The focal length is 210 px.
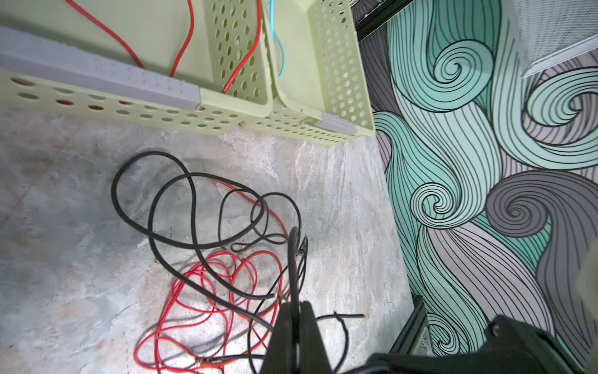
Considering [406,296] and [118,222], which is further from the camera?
[406,296]

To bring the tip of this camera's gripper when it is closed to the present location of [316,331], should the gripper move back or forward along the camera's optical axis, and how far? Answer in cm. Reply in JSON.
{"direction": "back", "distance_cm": 1.8}

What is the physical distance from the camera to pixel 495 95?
0.453 m

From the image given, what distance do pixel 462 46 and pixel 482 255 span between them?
45.2 centimetres

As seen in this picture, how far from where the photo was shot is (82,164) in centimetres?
15.3

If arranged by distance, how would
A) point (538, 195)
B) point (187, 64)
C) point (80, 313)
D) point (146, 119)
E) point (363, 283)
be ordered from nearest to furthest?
point (80, 313) < point (146, 119) < point (187, 64) < point (363, 283) < point (538, 195)

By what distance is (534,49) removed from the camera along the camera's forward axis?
34.4 cm

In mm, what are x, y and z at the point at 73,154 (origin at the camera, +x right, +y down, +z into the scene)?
(-159, -26, 151)

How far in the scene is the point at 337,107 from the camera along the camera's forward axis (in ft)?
1.250

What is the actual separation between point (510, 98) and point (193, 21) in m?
0.599

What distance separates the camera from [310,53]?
1.318 ft

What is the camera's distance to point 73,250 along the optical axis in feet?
0.467

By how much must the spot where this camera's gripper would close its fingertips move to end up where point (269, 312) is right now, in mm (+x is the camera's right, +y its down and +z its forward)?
(-27, 76, 143)

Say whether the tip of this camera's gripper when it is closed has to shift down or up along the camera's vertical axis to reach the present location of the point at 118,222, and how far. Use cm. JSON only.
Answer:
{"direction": "up", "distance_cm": 2.9}

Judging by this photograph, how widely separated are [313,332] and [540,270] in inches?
24.47

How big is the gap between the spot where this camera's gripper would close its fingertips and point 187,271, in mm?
131

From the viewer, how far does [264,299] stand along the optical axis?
235 millimetres

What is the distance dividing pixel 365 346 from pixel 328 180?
0.270 m

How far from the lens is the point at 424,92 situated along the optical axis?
538mm

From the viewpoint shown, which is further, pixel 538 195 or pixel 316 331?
pixel 538 195

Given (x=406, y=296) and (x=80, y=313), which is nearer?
(x=80, y=313)

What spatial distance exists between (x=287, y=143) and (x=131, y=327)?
9.81 inches

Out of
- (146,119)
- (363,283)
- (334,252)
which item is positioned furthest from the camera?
(363,283)

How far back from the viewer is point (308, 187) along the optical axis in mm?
327

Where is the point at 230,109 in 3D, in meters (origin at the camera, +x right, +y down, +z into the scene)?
(-0.048, -0.057, 0.155)

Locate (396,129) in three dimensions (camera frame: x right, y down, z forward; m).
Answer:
(0.287, -0.167, 0.592)

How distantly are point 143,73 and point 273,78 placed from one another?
0.347 ft
